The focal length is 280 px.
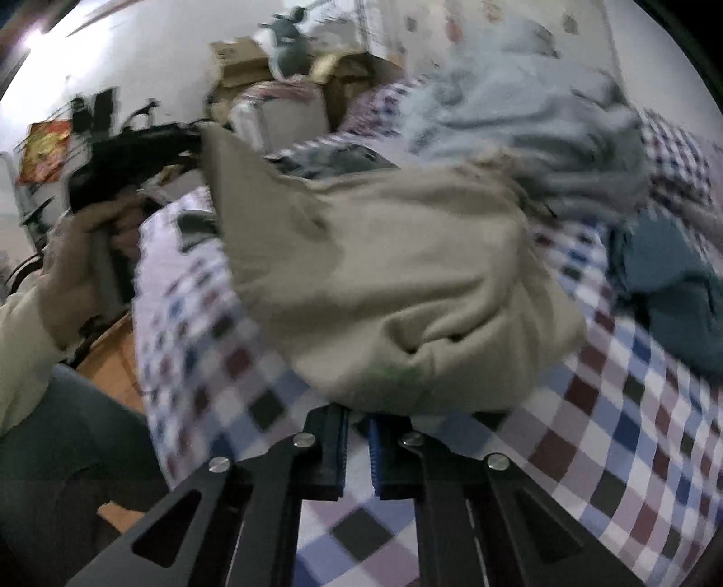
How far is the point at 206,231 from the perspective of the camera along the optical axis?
1.202ft

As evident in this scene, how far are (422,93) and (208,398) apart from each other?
0.877 meters

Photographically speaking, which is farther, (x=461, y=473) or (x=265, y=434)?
(x=265, y=434)

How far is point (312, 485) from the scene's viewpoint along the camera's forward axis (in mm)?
67

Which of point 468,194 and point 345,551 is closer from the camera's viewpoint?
point 345,551

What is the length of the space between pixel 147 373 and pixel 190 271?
0.149 metres

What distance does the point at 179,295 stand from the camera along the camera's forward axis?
11.58 inches

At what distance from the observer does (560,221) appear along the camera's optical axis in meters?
0.295

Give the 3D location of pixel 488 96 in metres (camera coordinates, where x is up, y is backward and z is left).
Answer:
(0.379, -0.333, -0.231)

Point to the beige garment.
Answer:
[398,280]

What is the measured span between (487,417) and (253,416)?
14.8 centimetres

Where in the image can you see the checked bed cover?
[610,443]

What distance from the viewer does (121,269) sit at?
0.594 feet

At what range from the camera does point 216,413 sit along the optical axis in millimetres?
183

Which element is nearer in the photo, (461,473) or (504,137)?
(461,473)

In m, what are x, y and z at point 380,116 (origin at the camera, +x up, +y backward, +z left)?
(0.684, -0.787, -0.084)

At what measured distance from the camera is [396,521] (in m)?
0.107

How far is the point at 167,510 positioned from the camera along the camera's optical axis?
0.147ft

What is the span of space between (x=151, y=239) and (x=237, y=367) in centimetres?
50.0
